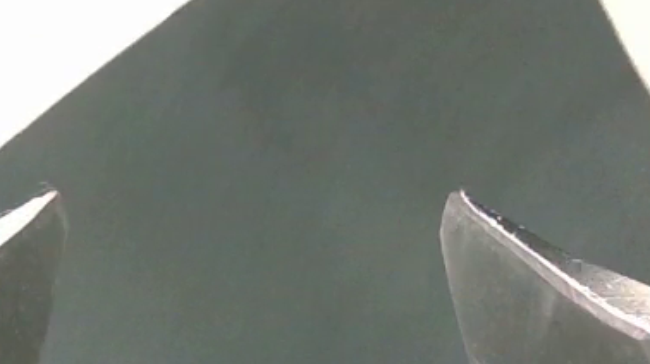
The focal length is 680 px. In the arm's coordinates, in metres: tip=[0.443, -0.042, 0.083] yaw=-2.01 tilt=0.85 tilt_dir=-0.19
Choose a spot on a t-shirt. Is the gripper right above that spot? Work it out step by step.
T-shirt: pixel (401, 52)
Spot straight below the gripper: (312, 174)
Gap right in the picture ≈ 0.028 m
Gap up in the picture ≈ 0.039 m
Picture right, in the arm's axes = (cos(yaw), sin(yaw)) = (cos(-2.01), sin(-2.01)) = (-0.425, -0.905)
Picture up, in the arm's axes = (-sin(yaw), cos(yaw)) = (0.905, -0.425)
Move = gap right × picture right + gap up × picture up = 0.028 × (-0.425, -0.905) + 0.039 × (0.905, -0.425) = (0.023, -0.042) m
Target = tip + move = (0.443, -0.042) + (0.023, -0.042) = (0.466, -0.084) m
Length of the move = √(0.023² + (-0.042)²) = 0.048 m
Lined up (within 0.02 m)? 0.048 ≥ 0.02, so no
